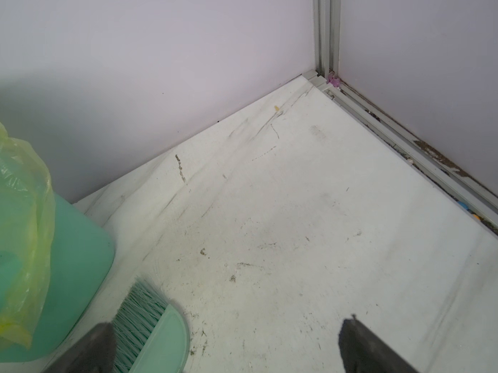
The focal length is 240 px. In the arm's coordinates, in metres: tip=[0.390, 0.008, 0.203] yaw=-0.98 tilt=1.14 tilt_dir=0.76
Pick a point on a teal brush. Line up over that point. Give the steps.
Teal brush: at (150, 331)
Spot straight below the gripper: (289, 365)
Offset right in the picture ≈ -0.161 m
Offset up in the picture ≈ 0.038 m
Picture right, in the arm's axes = (cos(yaw), sin(yaw)) = (cos(-0.98), sin(-0.98)) = (0.557, -0.830)
Picture up, in the arm's axes = (-sin(yaw), cos(yaw)) = (0.830, 0.557)
Move = offset right · picture right + offset up · picture up = -0.161 · (0.557, -0.830) + 0.038 · (0.830, 0.557) = (-0.058, 0.155) m
Target = tip + move = (0.390, 0.008) + (-0.058, 0.155) = (0.332, 0.163) m
Distance to move = √((-0.058)² + 0.155²) = 0.165 m
Already lined up (within 0.02 m)? 0.165 ≥ 0.02, so no
